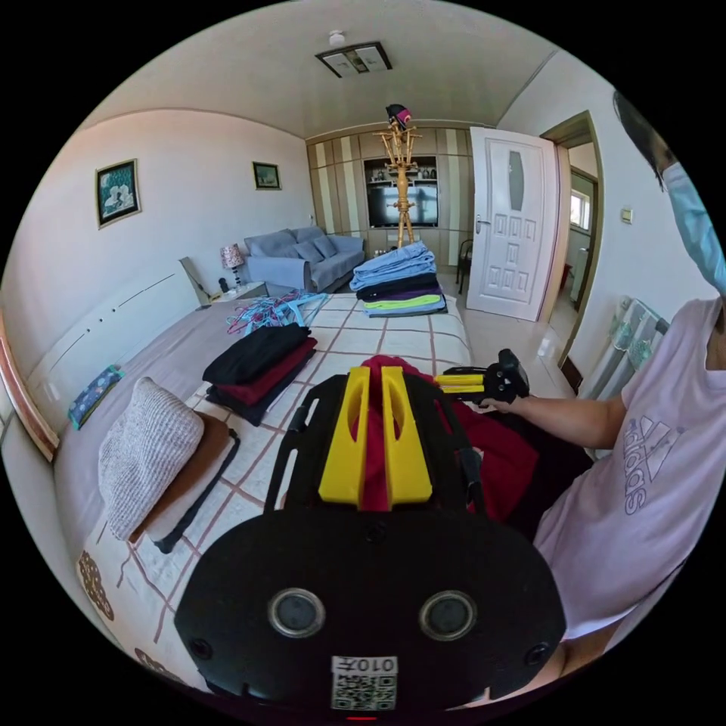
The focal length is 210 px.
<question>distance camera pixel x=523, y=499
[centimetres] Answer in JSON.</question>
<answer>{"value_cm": 35.6}</answer>
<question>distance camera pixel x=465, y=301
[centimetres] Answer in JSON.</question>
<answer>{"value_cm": 259.7}</answer>
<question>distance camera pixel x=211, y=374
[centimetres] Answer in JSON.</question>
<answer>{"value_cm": 57.5}</answer>
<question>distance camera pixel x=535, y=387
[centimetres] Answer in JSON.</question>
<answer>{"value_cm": 139.4}</answer>
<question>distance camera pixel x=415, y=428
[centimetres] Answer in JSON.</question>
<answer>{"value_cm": 8.3}</answer>
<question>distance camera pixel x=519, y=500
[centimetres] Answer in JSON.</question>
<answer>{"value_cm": 35.8}</answer>
